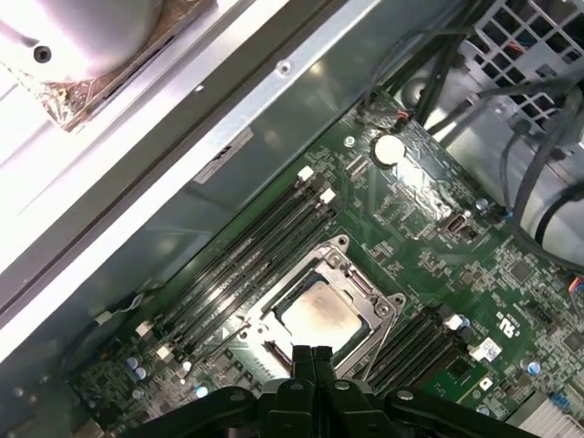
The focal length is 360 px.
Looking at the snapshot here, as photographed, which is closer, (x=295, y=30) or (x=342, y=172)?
(x=295, y=30)

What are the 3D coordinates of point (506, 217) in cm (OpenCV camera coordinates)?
(14.9, -0.4, 24.6)

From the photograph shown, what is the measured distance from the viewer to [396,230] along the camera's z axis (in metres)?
0.25

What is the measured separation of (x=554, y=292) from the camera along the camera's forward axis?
0.24 metres

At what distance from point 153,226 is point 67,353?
0.11 meters

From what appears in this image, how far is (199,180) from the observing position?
0.477 feet

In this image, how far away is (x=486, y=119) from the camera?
265 mm

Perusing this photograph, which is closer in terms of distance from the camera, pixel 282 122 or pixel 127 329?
pixel 282 122

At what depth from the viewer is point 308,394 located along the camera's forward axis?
0.10 m

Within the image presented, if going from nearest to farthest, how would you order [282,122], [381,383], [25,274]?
[25,274]
[282,122]
[381,383]

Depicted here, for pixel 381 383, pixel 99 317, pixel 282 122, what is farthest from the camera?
pixel 381 383

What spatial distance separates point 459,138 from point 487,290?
0.364ft

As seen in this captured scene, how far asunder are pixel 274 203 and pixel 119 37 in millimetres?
165

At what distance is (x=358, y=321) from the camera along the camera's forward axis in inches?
9.44

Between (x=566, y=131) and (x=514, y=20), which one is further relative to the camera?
(x=514, y=20)

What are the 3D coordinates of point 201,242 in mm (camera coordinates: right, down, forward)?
(-59, 13, 241)

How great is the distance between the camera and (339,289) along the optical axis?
0.24m

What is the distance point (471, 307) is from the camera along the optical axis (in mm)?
246

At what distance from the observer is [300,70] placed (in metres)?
0.11

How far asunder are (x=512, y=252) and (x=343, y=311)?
0.406 feet

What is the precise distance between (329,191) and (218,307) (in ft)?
0.36

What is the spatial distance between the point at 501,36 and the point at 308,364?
230mm

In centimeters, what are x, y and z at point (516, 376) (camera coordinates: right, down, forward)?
(15.3, 10.4, 24.2)
